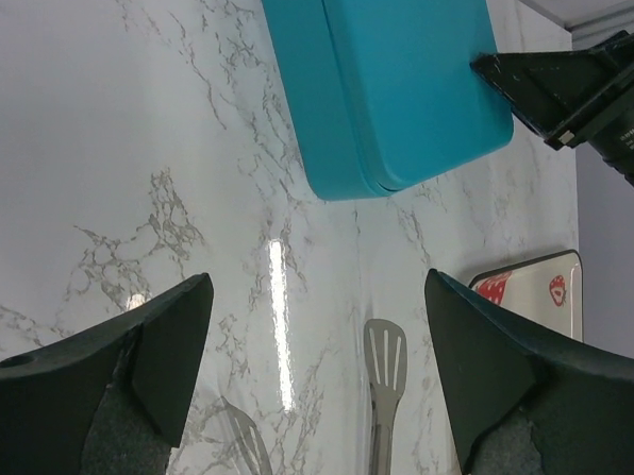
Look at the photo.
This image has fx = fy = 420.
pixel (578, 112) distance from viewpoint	294 mm.
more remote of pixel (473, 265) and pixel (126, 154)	Pixel (473, 265).
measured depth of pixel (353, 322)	332 mm.
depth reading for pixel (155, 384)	100 mm.
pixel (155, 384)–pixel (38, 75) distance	172 mm.
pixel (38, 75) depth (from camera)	194 mm.
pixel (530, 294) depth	542 mm.
